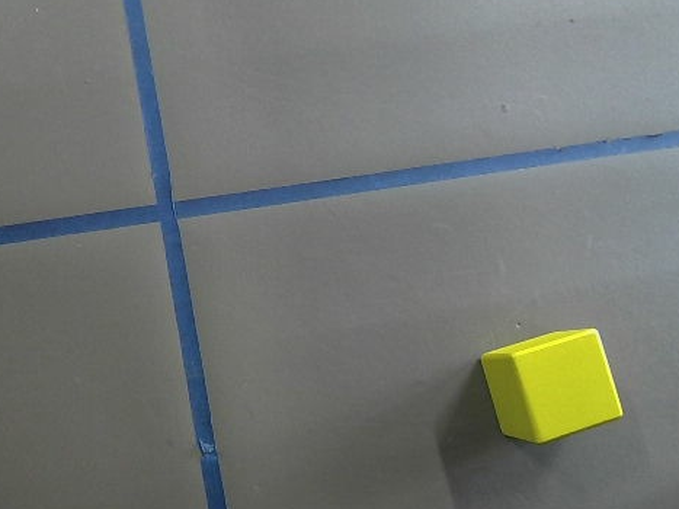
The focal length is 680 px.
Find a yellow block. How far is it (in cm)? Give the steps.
Pixel: (553, 389)
Opposite edges: (494, 403), (610, 368)
Size in the image = √((610 − 494)² + (403 − 368)²) = 121 px
Real size ≈ 6.4 cm
Distance from the camera = focal length × real size / size in the image = 680 × 6.4 / 121 = 36.0 cm
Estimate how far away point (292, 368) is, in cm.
38.1
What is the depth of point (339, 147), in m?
0.39
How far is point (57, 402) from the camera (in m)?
0.36
